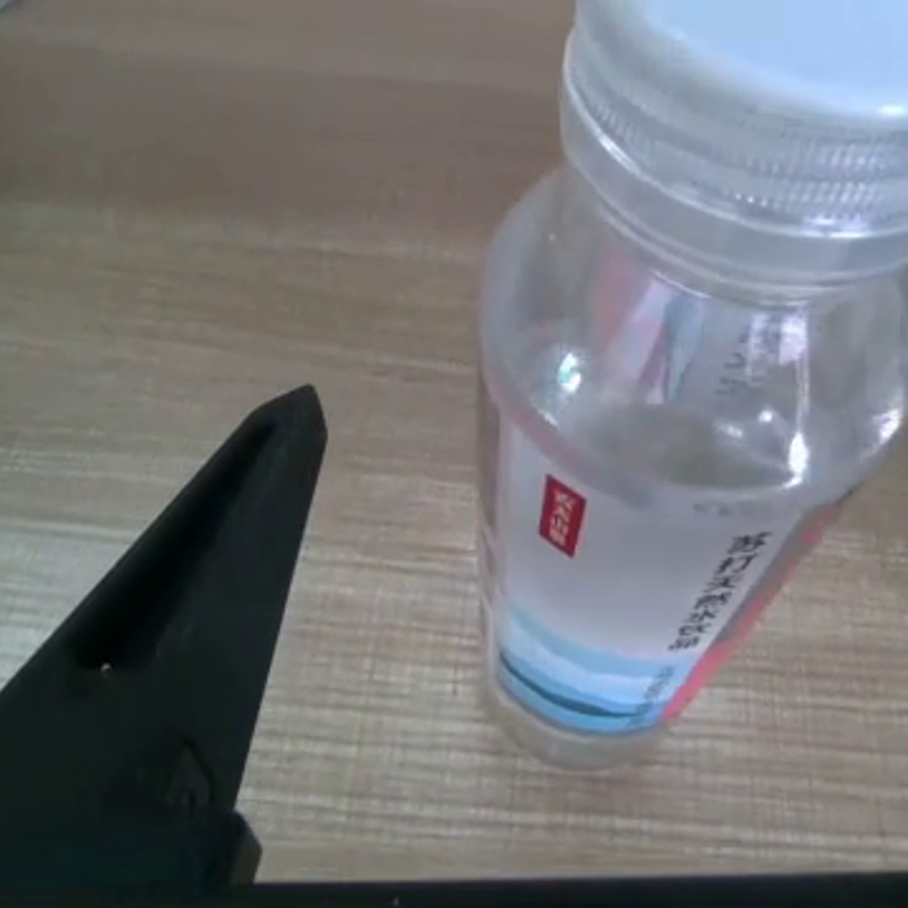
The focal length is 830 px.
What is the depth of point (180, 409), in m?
0.273
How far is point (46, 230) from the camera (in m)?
0.307
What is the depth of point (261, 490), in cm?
10.1
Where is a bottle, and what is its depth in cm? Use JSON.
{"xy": [707, 316], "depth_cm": 8.4}
